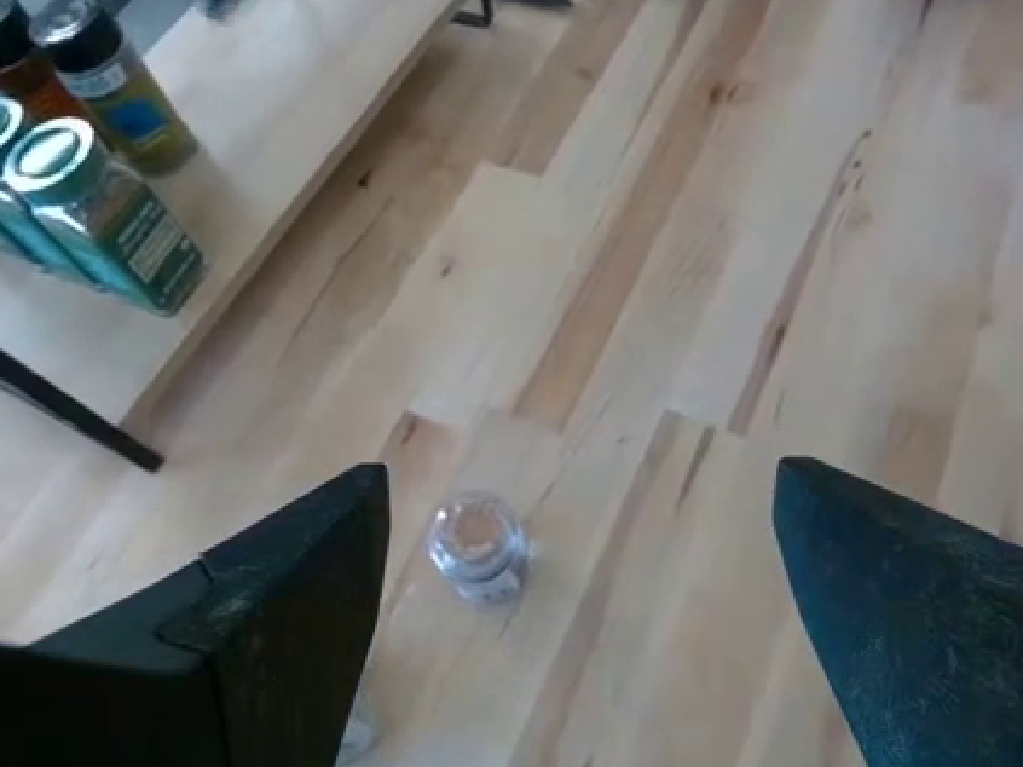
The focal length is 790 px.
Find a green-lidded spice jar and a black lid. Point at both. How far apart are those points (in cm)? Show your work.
Green-lidded spice jar: pixel (100, 211), depth ≈ 37.4 cm
Black lid: pixel (73, 27), depth ≈ 40.7 cm
Offset in the image plane ≈ 10.8 cm
Depth offset = 40.7 − 37.4 = 3.3 cm
Distance = √(offset in the image plane² + depth offset²) = √(10.8² + 3.3²) = 11.3 cm
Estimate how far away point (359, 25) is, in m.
0.545
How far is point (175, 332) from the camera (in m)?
0.434
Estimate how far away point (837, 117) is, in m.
0.491
